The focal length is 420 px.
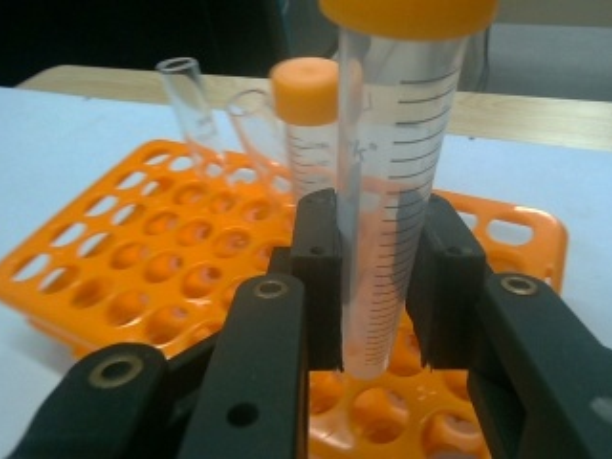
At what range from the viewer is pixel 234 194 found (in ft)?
0.715

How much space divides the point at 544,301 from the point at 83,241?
211 millimetres

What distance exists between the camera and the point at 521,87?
152.8 centimetres

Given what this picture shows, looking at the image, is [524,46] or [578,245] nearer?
[578,245]

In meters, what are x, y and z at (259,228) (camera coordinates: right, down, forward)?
(-0.021, 0.000, 0.196)

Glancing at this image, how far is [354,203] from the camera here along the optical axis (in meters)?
0.076

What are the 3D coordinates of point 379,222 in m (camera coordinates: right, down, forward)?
(0.014, -0.001, 0.076)

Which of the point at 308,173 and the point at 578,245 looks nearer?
the point at 308,173

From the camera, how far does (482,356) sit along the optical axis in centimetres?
7.4

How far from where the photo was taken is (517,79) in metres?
1.537

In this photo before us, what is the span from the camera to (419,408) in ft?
0.416

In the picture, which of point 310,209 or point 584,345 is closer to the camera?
point 584,345

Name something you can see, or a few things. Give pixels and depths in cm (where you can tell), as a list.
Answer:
- orange holed rack (125, 259): 20.3 cm
- clear orange-capped plastic tube (393, 201)

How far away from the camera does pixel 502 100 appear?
1.179ft

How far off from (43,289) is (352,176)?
0.596 ft

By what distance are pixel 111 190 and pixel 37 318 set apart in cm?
7.9

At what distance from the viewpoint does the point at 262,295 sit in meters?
0.073

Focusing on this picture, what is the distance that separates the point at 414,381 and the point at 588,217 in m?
0.165
